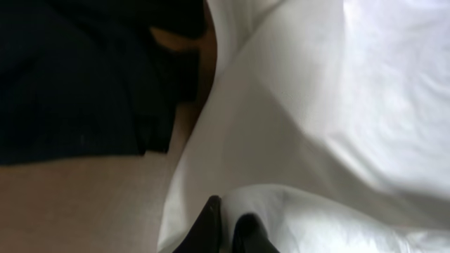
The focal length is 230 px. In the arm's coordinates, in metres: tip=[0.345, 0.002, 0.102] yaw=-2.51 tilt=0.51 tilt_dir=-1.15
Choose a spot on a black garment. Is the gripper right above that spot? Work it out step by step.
Black garment: pixel (94, 83)
Spot straight below the gripper: (211, 171)
Error right in the picture ≈ -0.089 m
Error up in the picture ≈ 0.068 m
Picture right, in the arm's axes = (cos(yaw), sin(yaw)) = (cos(-2.51), sin(-2.51)) = (-0.807, -0.590)
Picture up, in the arm's axes = (-sin(yaw), cos(yaw)) = (0.590, -0.807)
Move = error right * picture right + error up * picture up = -0.089 * (-0.807, -0.590) + 0.068 * (0.590, -0.807) = (0.112, -0.002) m
Goal = tip + move = (0.345, 0.002) + (0.112, -0.002) = (0.457, 0.000) m
Length of the move = sqrt(0.112^2 + (-0.002)^2) = 0.112 m
Lined up (within 0.02 m)? 0.112 >= 0.02, so no
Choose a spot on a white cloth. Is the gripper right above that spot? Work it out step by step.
White cloth: pixel (324, 122)
Spot straight below the gripper: (211, 171)
Error right in the picture ≈ 0.107 m
Error up in the picture ≈ 0.044 m
Picture right, in the arm's axes = (cos(yaw), sin(yaw)) = (cos(-2.51), sin(-2.51)) = (-0.807, -0.590)
Picture up, in the arm's axes = (-sin(yaw), cos(yaw)) = (0.590, -0.807)
Move = error right * picture right + error up * picture up = 0.107 * (-0.807, -0.590) + 0.044 * (0.590, -0.807) = (-0.060, -0.099) m
Goal = tip + move = (0.345, 0.002) + (-0.060, -0.099) = (0.285, -0.097) m
Length of the move = sqrt((-0.060)^2 + (-0.099)^2) = 0.116 m
Lined up (within 0.02 m)? 0.116 >= 0.02, so no
